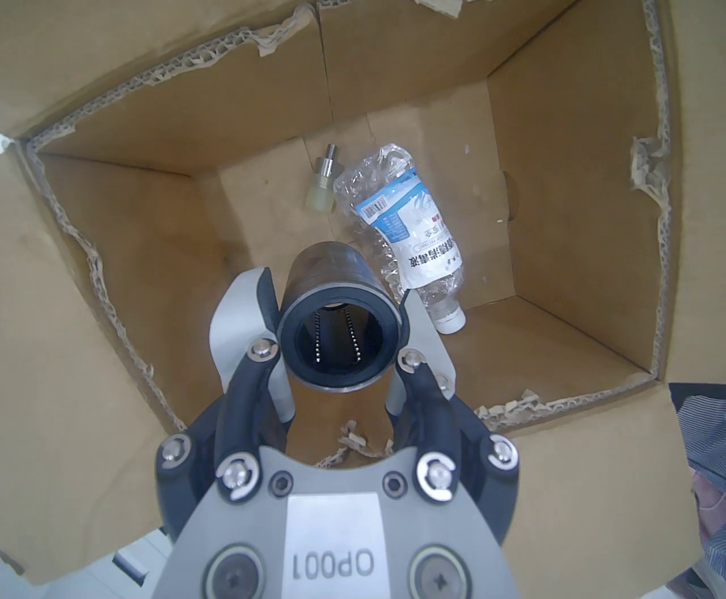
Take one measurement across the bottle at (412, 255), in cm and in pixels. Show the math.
Physical size ≈ 17.2 cm
Opposite edges: (363, 159), (451, 332)
Size in pixels = √((451 - 363)² + (332 - 159)²) = 194 px
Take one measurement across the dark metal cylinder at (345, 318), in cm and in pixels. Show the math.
Physical size ≈ 4.5 cm
Opposite edges: (281, 307), (400, 328)
Size in pixels = √((400 - 281)² + (328 - 307)²) = 121 px
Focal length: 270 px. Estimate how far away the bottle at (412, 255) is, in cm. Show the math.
Depth = focal length × physical size / size in pixels = 270 × 17.2 / 194 = 23.9 cm
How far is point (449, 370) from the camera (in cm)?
9.3
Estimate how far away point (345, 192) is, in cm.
22.5
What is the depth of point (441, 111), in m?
0.24
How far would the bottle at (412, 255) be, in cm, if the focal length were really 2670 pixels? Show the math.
Depth = focal length × physical size / size in pixels = 2670 × 17.2 / 194 = 236.7 cm
